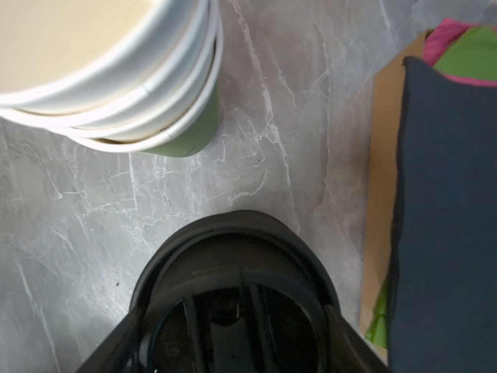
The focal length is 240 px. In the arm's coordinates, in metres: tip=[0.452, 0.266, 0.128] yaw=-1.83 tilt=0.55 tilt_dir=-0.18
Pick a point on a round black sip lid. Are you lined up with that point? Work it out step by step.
Round black sip lid: at (233, 328)
Spot straight below the gripper: (231, 318)
Offset right in the picture ≈ 0.001 m
Offset up in the picture ≈ 0.003 m
Picture right, in the arm's axes = (cos(yaw), sin(yaw)) = (cos(-1.83), sin(-1.83)) = (-0.256, -0.967)
Picture up, in the arm's axes = (-sin(yaw), cos(yaw)) = (0.967, -0.256)
Move = offset right × picture right + offset up × picture up = 0.001 × (-0.256, -0.967) + 0.003 × (0.967, -0.256) = (0.003, -0.002) m
Target = tip + move = (0.452, 0.266) + (0.003, -0.002) = (0.455, 0.264) m
Length of the move = √(0.003² + (-0.002)²) = 0.004 m
Lined up (within 0.02 m)? 0.004 < 0.02, so yes
